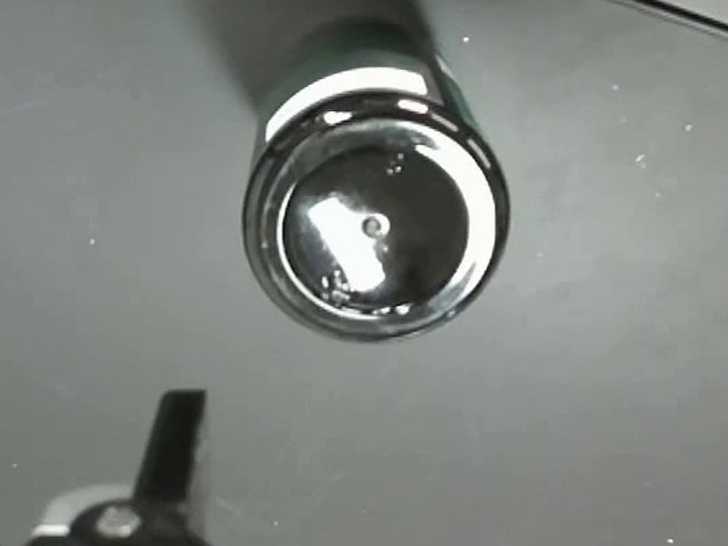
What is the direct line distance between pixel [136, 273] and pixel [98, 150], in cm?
Approximately 4.8cm.
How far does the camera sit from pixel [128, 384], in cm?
Estimated at 38.1cm.
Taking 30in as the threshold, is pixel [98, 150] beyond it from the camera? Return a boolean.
false
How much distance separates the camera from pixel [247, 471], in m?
Somewhere near 0.401m.
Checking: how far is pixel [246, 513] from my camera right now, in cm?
It's 41.1cm away.
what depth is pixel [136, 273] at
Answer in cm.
36.0cm or so.
